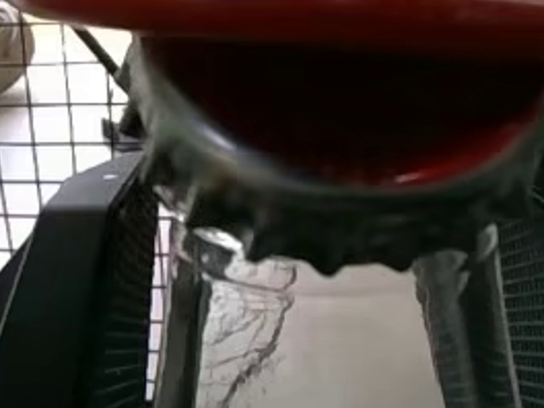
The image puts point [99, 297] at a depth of 2.8 inches.
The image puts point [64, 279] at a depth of 2.8 inches.
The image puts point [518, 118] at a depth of 2.5 inches.
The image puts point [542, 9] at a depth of 2.2 inches.
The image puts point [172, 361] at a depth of 2.9 inches.
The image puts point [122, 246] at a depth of 3.0 inches.
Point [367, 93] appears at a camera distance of 2.5 inches.
